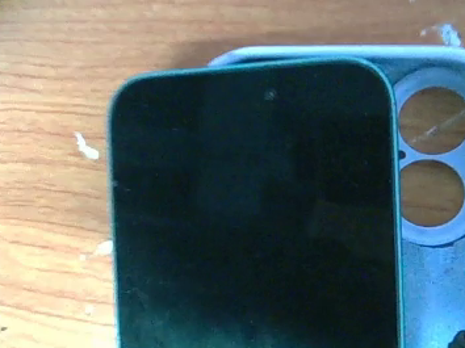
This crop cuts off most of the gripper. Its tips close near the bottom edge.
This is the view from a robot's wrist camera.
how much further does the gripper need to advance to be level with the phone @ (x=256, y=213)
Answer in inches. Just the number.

1.4

